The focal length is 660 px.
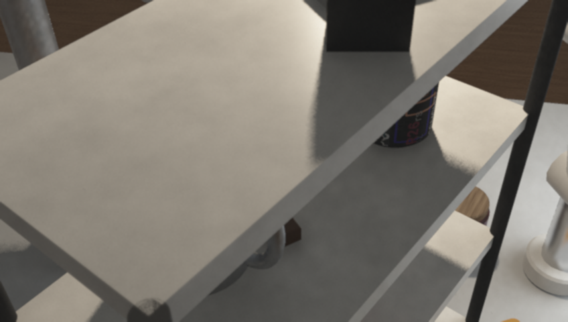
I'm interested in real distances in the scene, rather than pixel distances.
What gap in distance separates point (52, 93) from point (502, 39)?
2.682 meters

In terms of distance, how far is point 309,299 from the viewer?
42.8 cm

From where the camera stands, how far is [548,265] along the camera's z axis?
101.2 cm

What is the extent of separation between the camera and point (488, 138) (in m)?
0.544

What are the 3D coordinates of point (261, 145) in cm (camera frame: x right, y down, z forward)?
(-1.0, -0.7, 30.3)

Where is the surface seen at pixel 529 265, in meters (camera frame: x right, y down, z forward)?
(0.379, 0.162, 1.023)

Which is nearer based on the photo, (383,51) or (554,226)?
(383,51)

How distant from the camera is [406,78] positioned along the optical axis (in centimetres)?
34.0

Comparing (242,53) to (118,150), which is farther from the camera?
(242,53)

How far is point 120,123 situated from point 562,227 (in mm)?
808

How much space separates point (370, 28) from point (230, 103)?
0.086m

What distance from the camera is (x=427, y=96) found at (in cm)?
50.6

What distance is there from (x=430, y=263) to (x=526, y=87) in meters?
2.058

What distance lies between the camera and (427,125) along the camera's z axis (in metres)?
0.531

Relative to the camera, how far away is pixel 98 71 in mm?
351

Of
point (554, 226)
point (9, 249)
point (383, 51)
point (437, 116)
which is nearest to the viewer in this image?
point (383, 51)

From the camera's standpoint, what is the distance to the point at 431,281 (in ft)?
2.066

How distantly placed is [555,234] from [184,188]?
2.714ft

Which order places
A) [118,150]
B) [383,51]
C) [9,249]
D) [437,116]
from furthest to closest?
[9,249]
[437,116]
[383,51]
[118,150]

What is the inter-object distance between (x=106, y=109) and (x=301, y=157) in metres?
0.103

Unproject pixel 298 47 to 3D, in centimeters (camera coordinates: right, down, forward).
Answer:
(0.8, -6.2, 36.4)

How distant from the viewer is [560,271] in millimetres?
1003

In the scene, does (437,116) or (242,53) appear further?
(437,116)
